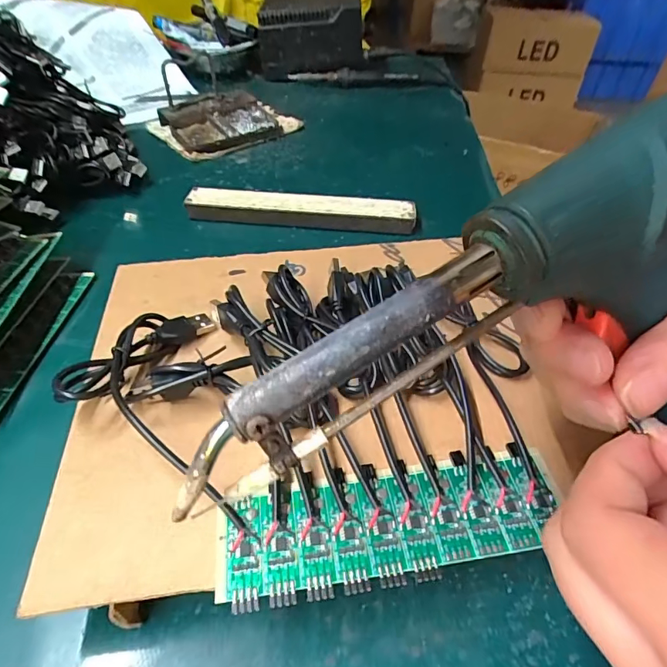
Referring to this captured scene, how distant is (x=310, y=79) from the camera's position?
65.5 cm

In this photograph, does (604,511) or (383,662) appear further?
(383,662)

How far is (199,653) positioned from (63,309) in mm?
238

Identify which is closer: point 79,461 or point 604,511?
point 604,511

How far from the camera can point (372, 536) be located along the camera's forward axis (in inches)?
7.02

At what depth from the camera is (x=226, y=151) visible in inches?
19.54

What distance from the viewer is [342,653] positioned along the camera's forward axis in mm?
182

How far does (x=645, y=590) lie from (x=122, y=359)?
0.707 feet

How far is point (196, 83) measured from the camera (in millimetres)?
643

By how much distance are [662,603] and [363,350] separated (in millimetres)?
85

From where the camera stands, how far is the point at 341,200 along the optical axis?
1.306 ft

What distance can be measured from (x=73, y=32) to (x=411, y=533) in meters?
0.749

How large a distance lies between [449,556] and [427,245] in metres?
0.215

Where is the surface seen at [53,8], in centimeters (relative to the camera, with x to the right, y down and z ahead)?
(-37.6, -43.7, 61.1)

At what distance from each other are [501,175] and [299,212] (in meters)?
0.985

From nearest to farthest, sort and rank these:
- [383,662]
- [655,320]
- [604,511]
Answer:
1. [604,511]
2. [655,320]
3. [383,662]

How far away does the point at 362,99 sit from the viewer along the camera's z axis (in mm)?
629

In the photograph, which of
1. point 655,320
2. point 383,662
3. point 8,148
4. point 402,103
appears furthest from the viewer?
point 402,103

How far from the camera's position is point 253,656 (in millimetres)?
181

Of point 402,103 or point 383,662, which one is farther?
point 402,103

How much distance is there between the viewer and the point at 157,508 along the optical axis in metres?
0.189

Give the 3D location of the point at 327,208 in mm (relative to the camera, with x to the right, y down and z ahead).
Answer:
(-5, -108, 392)

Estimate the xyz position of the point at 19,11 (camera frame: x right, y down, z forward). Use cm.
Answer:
(-41.4, -42.5, 60.0)
